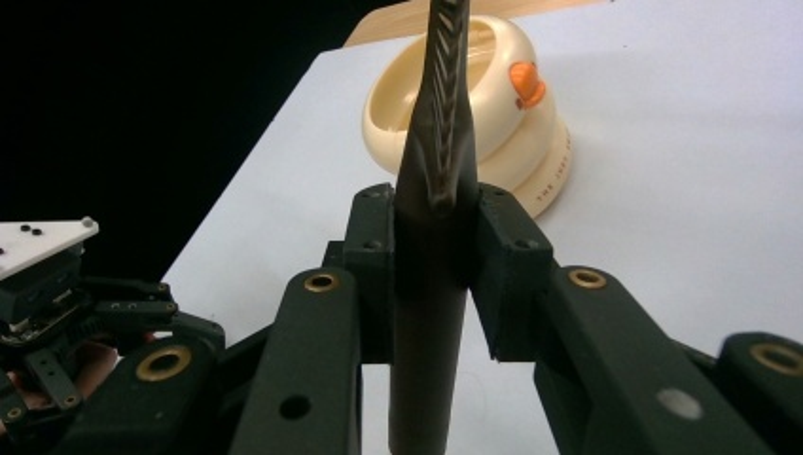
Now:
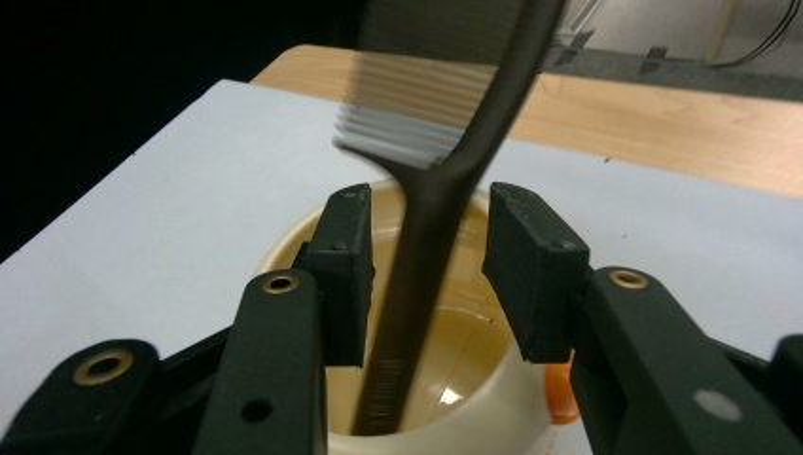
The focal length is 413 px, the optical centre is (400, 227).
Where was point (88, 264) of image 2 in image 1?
[264, 188]
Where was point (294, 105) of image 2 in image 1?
[376, 49]
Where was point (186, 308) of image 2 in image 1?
[332, 189]
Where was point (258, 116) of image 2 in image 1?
[352, 66]
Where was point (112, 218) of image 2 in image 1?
[272, 159]
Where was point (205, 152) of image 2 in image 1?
[321, 101]
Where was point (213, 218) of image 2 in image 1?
[336, 137]
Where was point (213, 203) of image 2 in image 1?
[334, 129]
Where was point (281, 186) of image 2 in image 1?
hidden
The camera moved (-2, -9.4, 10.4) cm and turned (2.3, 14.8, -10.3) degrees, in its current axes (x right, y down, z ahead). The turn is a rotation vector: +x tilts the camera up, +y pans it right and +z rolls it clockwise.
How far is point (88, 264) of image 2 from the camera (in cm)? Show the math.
Match in image 1: (264, 188)
Lens distortion: small
Corrected for the turn = (264, 188) rotated by (-2.3, -14.8, 10.3) degrees = (143, 164)
Disparity in y = 164 - 264 = -100 px
Pixels from centre = 164 - 227 = -63 px
Depth = (focal length * move down - pixels from centre * move ahead) / disparity = (413 * (-9.4) - (-63) * 10.4) / (-100) = (-3882.2 - (-655.2)) / (-100) = -3227 / (-100) = 32.3 cm
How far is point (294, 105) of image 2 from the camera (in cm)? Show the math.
Match in image 1: (376, 49)
Lens distortion: small
Corrected for the turn = (376, 49) rotated by (-2.3, -14.8, 10.3) degrees = (299, 51)
Disparity in y = 51 - 105 = -54 px
Pixels from centre = 51 - 227 = -176 px
Depth = (focal length * move down - pixels from centre * move ahead) / disparity = (413 * (-9.4) - (-176) * 10.4) / (-54) = (-3882.2 - (-1830.4)) / (-54) = -2051.8 / (-54) = 38.0 cm
